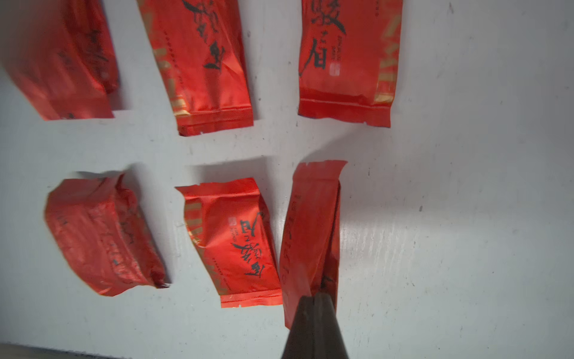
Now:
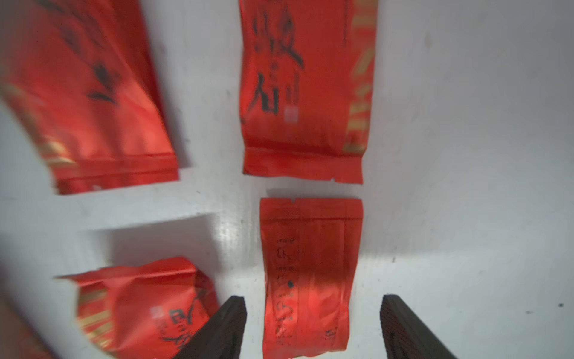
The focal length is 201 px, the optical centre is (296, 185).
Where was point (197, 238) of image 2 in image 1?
[259, 176]
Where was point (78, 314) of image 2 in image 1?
[184, 217]
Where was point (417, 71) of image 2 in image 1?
[442, 37]
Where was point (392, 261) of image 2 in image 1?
[419, 210]
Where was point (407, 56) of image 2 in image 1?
[432, 25]
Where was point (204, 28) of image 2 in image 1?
[275, 18]
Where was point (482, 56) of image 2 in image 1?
[505, 19]
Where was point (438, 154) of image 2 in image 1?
[463, 109]
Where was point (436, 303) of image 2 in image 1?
[465, 256]
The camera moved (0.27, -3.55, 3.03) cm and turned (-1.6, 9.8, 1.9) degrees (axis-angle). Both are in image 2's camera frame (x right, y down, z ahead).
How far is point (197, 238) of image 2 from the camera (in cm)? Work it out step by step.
Same point in image 1: (259, 176)
Lens distortion: small
With the camera's turn undone = (259, 176) rotated by (1.6, -9.8, -1.9) degrees = (221, 172)
Disparity in y = 172 - 238 = -66 px
Pixels from centre = 172 - 185 = -13 px
Depth = (focal length * move down - pixels from centre * move ahead) / disparity = (201 * (-3.55) - (-13) * 3.03) / (-66) = (-713.55 - (-39.39)) / (-66) = -674.16 / (-66) = 10.2 cm
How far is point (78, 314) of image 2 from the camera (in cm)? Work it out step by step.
Same point in image 1: (184, 217)
Lens distortion: small, but non-square pixels can throw off triangulation
Depth ~ 9.1 cm
